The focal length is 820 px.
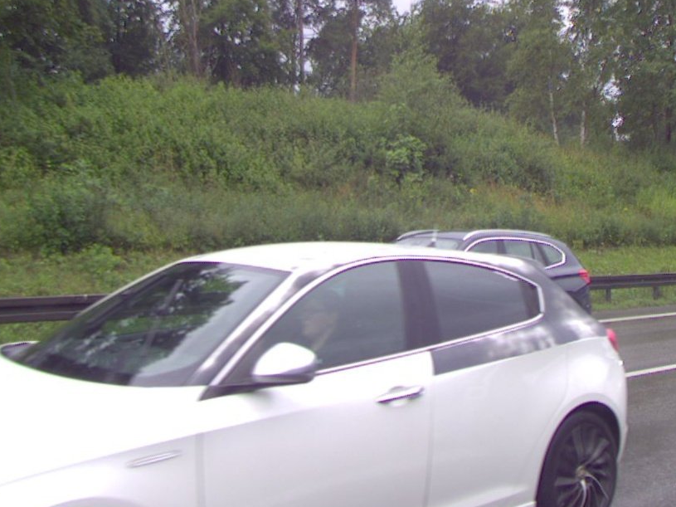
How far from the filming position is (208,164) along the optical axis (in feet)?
61.8

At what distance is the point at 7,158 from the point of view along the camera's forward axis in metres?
16.7

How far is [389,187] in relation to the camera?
2122 cm

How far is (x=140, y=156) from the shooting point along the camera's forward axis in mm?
18005

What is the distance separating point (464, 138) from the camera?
24693mm

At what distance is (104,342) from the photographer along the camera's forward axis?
4148 millimetres

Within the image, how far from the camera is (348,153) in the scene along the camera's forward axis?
22156mm

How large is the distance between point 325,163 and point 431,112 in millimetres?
4226

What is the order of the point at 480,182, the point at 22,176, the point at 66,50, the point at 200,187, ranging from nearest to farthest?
the point at 22,176, the point at 200,187, the point at 480,182, the point at 66,50

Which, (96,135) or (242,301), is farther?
(96,135)

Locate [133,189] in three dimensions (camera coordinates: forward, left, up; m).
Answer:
(16.70, 4.09, 1.23)

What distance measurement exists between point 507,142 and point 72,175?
52.7ft

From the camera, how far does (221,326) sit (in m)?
4.57

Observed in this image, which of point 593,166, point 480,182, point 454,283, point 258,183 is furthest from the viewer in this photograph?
point 593,166

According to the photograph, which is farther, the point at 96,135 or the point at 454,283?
the point at 96,135

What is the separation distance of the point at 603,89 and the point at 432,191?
1233 cm

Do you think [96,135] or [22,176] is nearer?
[22,176]

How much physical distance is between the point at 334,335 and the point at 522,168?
72.6 feet

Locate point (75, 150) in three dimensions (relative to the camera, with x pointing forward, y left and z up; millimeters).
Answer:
(17381, 5440, 2066)

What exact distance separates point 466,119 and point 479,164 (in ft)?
10.4

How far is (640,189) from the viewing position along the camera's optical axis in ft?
91.7

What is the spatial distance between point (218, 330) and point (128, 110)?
15.3 metres

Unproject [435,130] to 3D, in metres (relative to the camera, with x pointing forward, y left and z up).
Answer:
(24.18, -2.90, 3.50)
